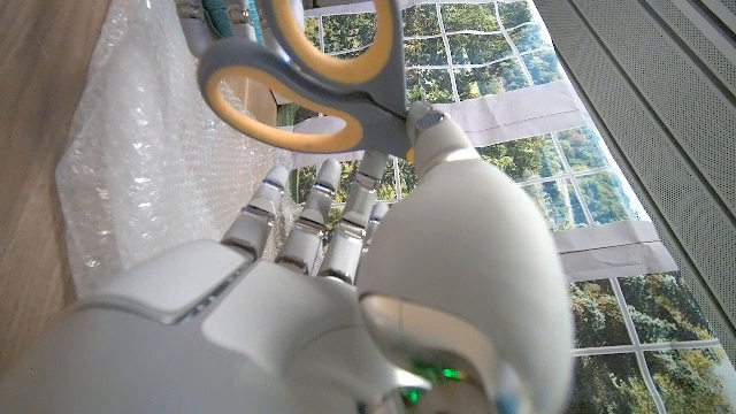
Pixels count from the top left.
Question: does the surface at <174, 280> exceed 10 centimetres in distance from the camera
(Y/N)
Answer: N

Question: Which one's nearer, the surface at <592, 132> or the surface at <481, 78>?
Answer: Looking at the surface at <592, 132> and the surface at <481, 78>, the camera sits closer to the surface at <592, 132>.

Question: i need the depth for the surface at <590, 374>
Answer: The depth at the surface at <590, 374> is 46.5 centimetres.

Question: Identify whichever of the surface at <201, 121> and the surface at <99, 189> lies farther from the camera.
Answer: Comparing how far the surface at <201, 121> and the surface at <99, 189> are from the camera, the farther is the surface at <201, 121>.

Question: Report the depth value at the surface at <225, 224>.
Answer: The surface at <225, 224> is at a depth of 36.1 centimetres.

